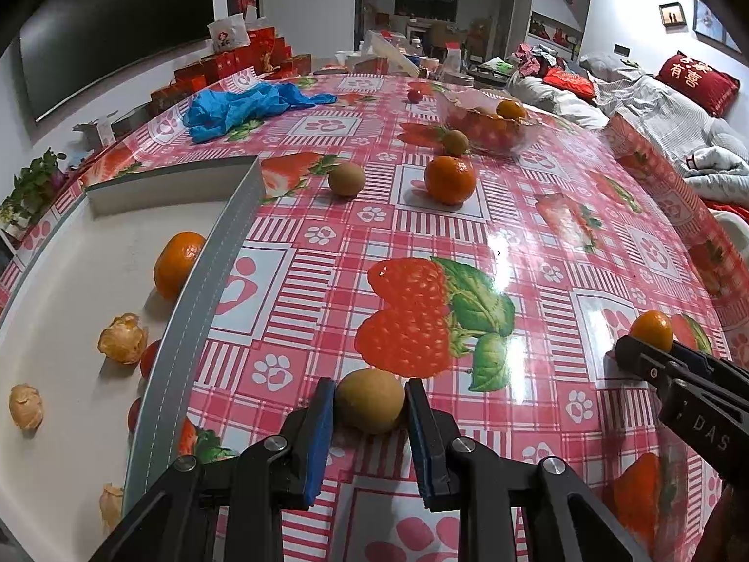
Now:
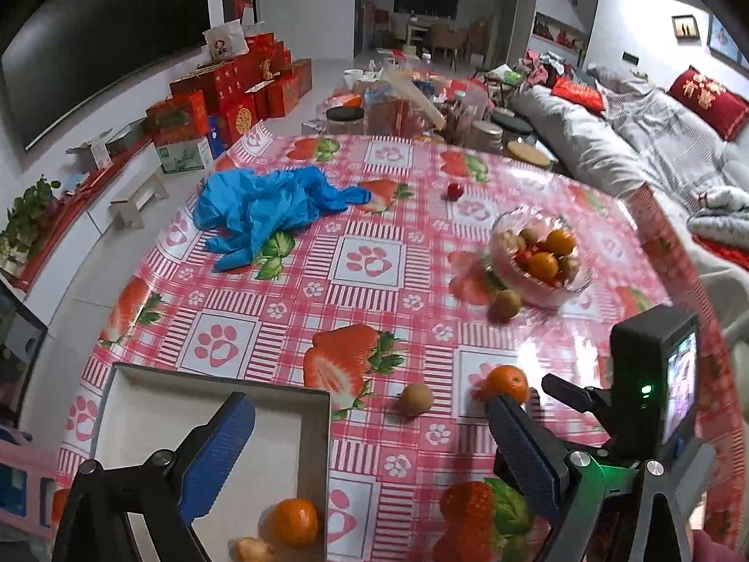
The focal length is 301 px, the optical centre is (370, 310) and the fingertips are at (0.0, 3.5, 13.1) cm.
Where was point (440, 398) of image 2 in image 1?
[378, 190]
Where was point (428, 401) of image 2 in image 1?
[361, 183]
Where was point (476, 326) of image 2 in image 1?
[422, 156]
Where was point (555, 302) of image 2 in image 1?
[510, 153]
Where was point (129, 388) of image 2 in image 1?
[92, 220]
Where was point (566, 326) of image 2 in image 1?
[526, 172]
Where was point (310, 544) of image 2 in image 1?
[185, 277]
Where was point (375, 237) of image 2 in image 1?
[335, 116]
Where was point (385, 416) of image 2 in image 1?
[315, 199]
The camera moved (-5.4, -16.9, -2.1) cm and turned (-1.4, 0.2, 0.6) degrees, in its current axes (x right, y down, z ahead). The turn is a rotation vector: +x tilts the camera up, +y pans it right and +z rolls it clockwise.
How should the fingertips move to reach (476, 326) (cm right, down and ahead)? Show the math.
Same point in image 1: (422, 156)
Lens distortion: too large to triangulate
Depth by eye ~ 27.5 cm
Right of the camera ~ 10.1 cm
Down from the camera ~ 1.6 cm
Offset = (right, down, depth) - fingertips = (10.1, 1.6, 27.5) - (0.0, 3.5, 13.1) = (10.1, -1.9, 14.4) cm
Between the fingers? no
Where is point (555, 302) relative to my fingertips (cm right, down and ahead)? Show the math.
Same point in image 1: (510, 153)
Lens distortion: too large to triangulate
Depth by eye ~ 27.1 cm
Right of the camera ~ 19.2 cm
Down from the camera ~ -0.8 cm
Offset = (right, down, depth) - fingertips = (19.2, -0.8, 27.1) - (0.0, 3.5, 13.1) = (19.2, -4.3, 14.0) cm
Between the fingers? no
